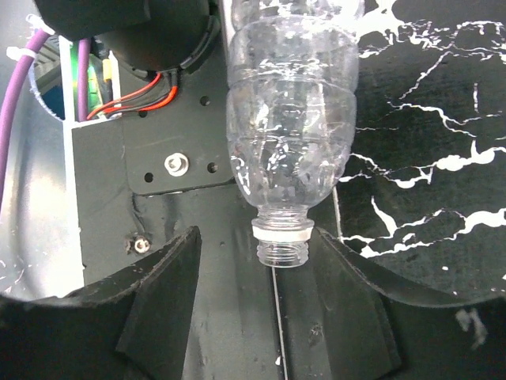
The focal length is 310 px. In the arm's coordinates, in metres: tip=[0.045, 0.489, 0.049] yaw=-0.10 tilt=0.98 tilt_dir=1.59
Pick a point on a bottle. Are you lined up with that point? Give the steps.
Bottle: at (294, 51)
Going straight down, the gripper lands at: (252, 233)
Error right in the picture ≈ 0.023 m
Error up in the picture ≈ 0.078 m
Picture right, in the arm's axes = (cos(yaw), sin(yaw)) = (cos(-0.10), sin(-0.10)) = (0.995, -0.100)
Picture up, in the arm's axes = (-sin(yaw), cos(yaw)) = (0.100, 0.995)
Move = error right × picture right + error up × picture up = 0.023 × (0.995, -0.100) + 0.078 × (0.100, 0.995) = (0.031, 0.075) m
New position = tip + move = (0.045, 0.489) + (0.031, 0.075) = (0.076, 0.564) m
Length of the move = √(0.031² + 0.075²) = 0.081 m
Lined up (within 0.02 m)? 0.081 ≥ 0.02, so no
